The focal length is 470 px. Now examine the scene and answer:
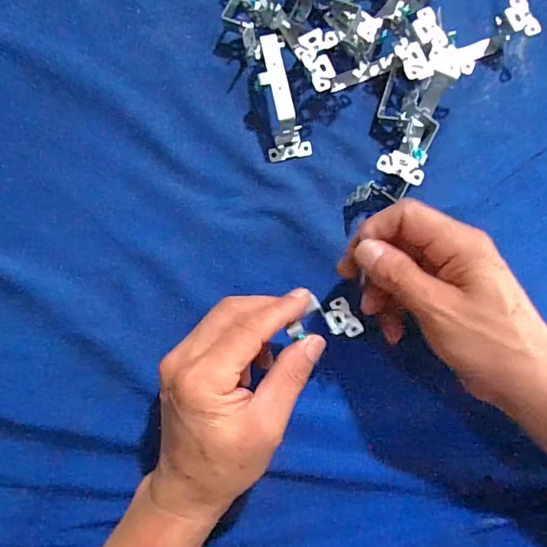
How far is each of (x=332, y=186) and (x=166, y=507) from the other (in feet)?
0.793

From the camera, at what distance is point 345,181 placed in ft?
1.164

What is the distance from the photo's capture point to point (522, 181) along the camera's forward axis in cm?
35.2

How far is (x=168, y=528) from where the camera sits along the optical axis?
0.853 ft

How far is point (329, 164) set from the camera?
35.9 cm

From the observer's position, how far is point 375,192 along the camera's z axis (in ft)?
1.123

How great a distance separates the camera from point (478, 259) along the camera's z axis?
0.842ft

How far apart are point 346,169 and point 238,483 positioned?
0.231 metres

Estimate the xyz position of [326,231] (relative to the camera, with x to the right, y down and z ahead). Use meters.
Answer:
(0.039, -0.031, 0.345)

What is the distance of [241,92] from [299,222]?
0.386 feet

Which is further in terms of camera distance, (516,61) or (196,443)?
(516,61)

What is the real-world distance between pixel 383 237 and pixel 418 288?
1.57 inches

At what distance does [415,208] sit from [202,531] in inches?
8.81

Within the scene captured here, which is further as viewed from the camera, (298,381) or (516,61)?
(516,61)

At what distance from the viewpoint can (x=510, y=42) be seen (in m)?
0.371

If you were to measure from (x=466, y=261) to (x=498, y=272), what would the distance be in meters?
0.018

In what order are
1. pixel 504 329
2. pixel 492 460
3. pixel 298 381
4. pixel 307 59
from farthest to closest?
1. pixel 307 59
2. pixel 492 460
3. pixel 298 381
4. pixel 504 329

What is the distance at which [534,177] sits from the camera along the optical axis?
0.351m

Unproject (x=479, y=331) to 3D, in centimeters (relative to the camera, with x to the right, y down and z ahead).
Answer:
(10.9, 3.1, 24.6)

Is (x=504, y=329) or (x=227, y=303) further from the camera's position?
(x=227, y=303)

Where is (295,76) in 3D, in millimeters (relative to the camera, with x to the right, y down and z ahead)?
(17, -157, 372)

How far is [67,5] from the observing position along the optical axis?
396 millimetres

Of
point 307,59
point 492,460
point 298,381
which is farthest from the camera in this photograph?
point 307,59
